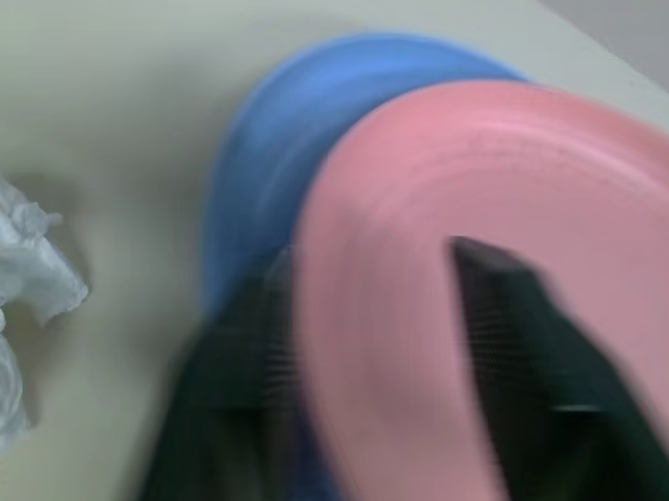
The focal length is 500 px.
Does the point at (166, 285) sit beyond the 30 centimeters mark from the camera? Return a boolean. false
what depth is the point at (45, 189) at 13.5 centimeters
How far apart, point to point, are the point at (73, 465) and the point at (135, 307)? 3.9 centimeters
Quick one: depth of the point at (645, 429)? 6.2 centimeters
